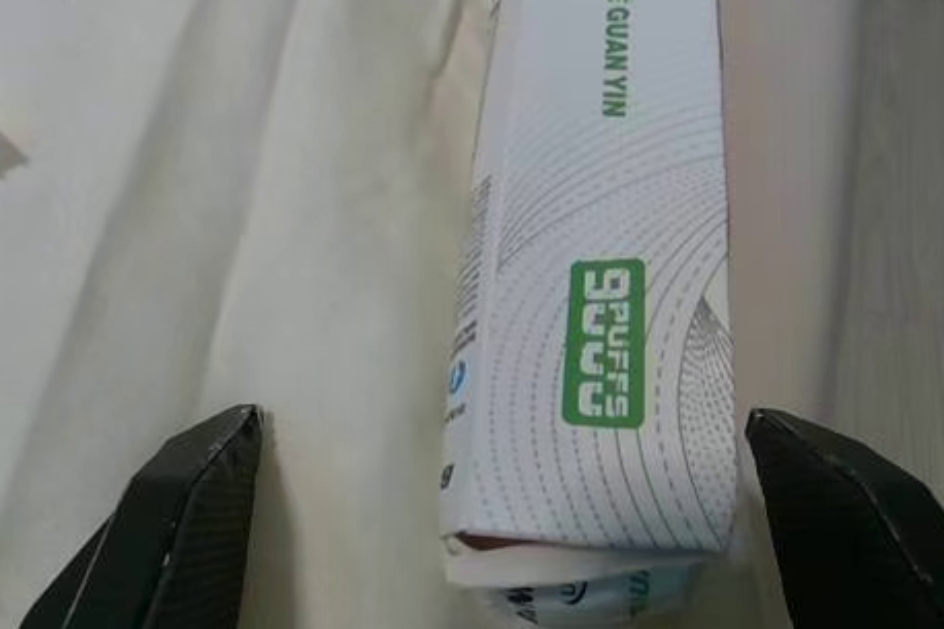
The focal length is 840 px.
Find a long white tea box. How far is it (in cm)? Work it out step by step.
Position in the image: (604, 250)
Endpoints: (470, 234), (728, 234)
Size in the image = 728 - 470 = 258 px
Actual size ≈ 3.3 cm
Depth = focal length * actual size / size in the image = 840 * 3.3 / 258 = 10.7 cm
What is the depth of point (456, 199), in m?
0.134
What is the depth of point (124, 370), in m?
0.113
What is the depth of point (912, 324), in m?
0.612
